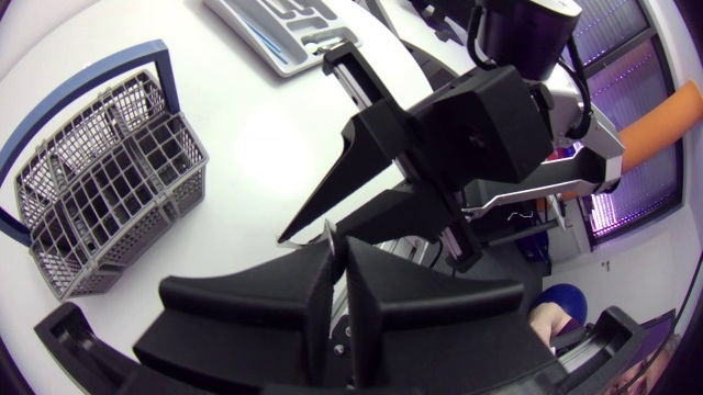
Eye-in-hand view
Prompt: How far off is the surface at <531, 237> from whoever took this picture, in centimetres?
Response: 192.0 centimetres.

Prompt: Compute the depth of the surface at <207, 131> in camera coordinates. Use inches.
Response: Its depth is about 13.1 inches.

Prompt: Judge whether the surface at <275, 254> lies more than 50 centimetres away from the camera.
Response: no

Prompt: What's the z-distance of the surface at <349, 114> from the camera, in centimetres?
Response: 49.0 centimetres or so.

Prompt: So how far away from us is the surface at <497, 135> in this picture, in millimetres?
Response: Estimated at 81 millimetres.

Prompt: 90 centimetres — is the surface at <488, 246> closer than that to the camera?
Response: no

